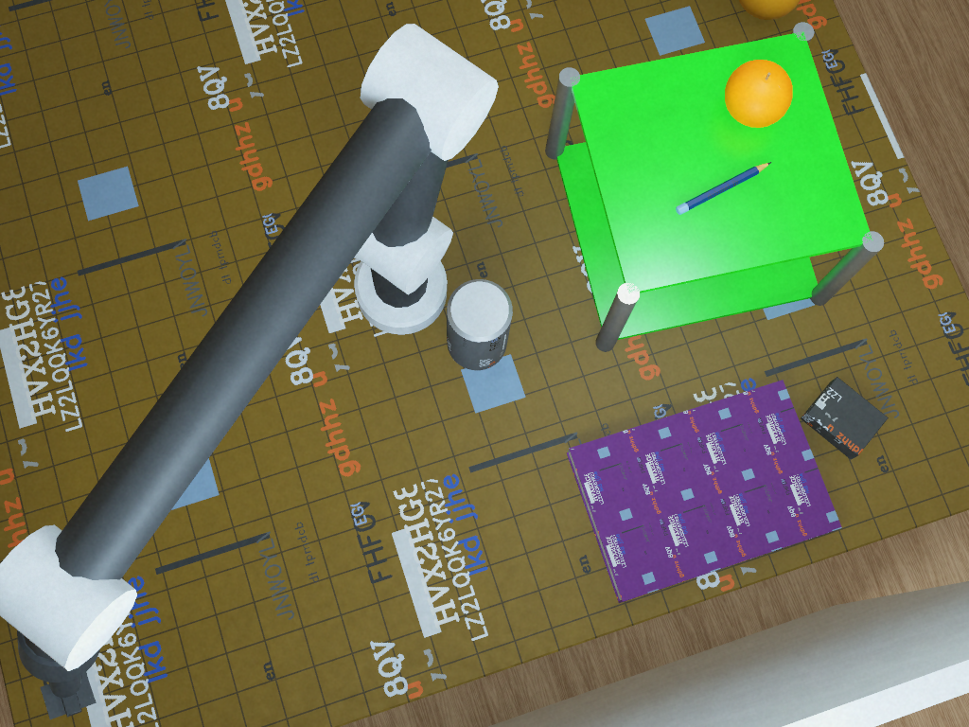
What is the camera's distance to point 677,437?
1.25 m

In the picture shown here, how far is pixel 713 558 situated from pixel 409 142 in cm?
55.8

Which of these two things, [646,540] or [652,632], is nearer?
[646,540]

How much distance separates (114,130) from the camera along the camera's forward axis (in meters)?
1.35

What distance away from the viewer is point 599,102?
3.895 ft

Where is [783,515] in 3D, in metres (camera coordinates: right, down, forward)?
(0.311, 0.158, 1.234)

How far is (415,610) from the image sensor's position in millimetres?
1224

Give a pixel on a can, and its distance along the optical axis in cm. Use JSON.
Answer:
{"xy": [478, 324], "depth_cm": 117.8}

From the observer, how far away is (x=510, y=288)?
1.32 m

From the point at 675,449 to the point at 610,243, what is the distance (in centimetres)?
24.5

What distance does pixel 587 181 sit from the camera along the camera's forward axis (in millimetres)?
1345

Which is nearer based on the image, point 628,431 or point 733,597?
point 628,431

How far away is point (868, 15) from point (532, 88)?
4.321ft

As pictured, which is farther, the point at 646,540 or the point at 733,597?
the point at 733,597

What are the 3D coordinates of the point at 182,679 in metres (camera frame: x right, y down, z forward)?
(-0.307, 0.320, 1.200)

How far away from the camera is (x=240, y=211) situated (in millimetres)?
1330

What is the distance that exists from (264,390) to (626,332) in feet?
1.31

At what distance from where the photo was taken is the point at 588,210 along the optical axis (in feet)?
4.38

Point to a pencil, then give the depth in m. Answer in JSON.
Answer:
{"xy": [720, 188], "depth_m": 1.158}
